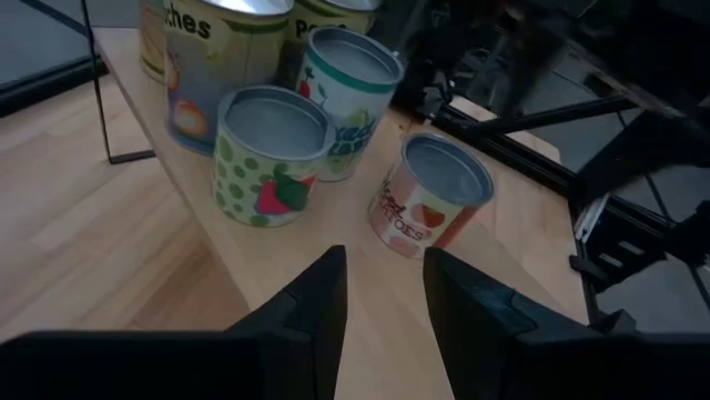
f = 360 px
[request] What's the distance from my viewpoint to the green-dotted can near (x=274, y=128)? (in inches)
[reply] about 7.8 in
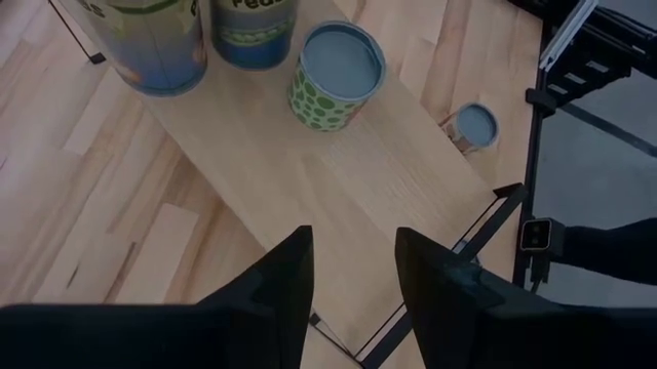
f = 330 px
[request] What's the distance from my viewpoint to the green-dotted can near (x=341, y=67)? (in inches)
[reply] about 9.5 in
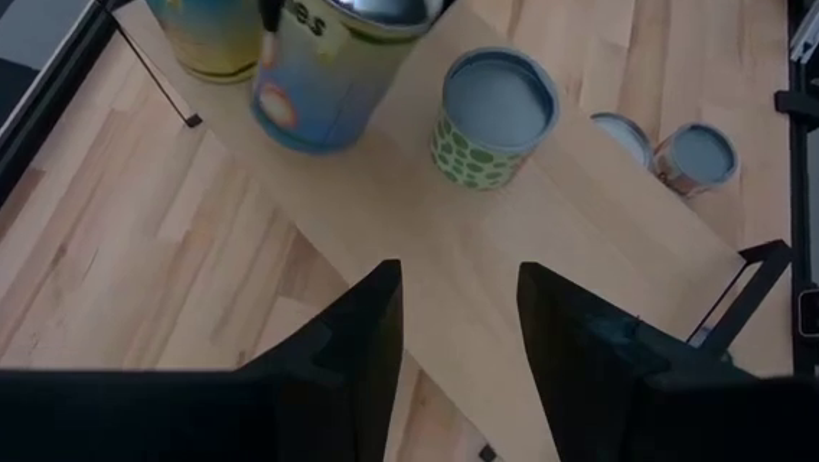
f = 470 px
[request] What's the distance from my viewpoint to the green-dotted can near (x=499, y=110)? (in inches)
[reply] about 10.0 in
